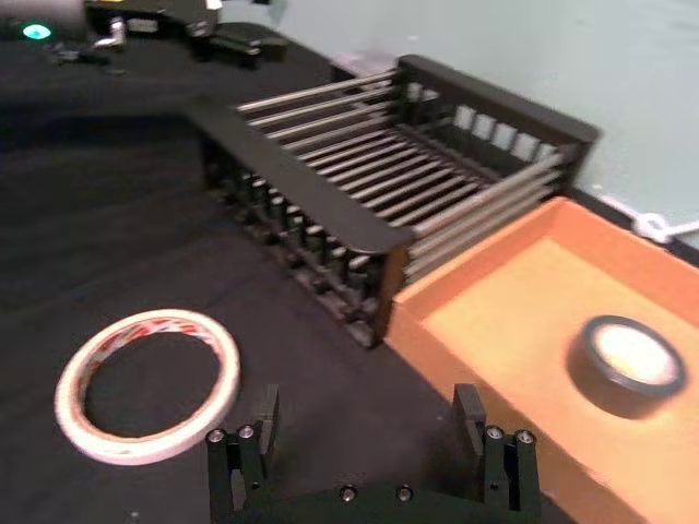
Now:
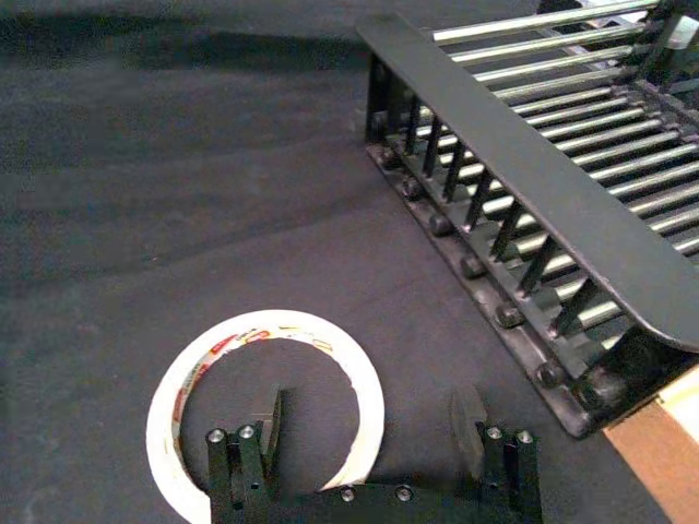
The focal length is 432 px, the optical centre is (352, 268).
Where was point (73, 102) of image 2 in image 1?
out of view
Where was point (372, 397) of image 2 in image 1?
[231, 356]
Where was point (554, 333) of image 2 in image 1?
[343, 286]
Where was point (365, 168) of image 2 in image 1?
[209, 207]
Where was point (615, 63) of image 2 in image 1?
[383, 113]
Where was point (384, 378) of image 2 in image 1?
[240, 341]
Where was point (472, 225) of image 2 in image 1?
[288, 232]
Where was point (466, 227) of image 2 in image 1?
[282, 233]
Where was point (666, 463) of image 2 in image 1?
[412, 342]
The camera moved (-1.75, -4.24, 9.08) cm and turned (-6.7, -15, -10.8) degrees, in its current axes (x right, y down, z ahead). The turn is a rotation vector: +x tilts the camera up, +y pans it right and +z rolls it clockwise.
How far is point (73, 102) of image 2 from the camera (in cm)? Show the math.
Same point in image 1: out of view, so can't triangulate
Depth ≈ 33.1 cm
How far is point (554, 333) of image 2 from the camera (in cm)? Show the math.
Same point in image 1: (343, 286)
Lens distortion: small
With the camera's turn undone = (343, 286) rotated by (6.7, 15, 10.8) degrees = (459, 244)
Parallax in x = 459 - 554 = -95 px
Pixels from centre = 459 - 352 = 107 px
Depth = (focal length * move right - pixels from centre * move ahead) / parallax = (432 * (-1.75) - 107 * 9.08) / (-95) = (-756 - 971.56) / (-95) = -1727.56 / (-95) = 18.2 cm
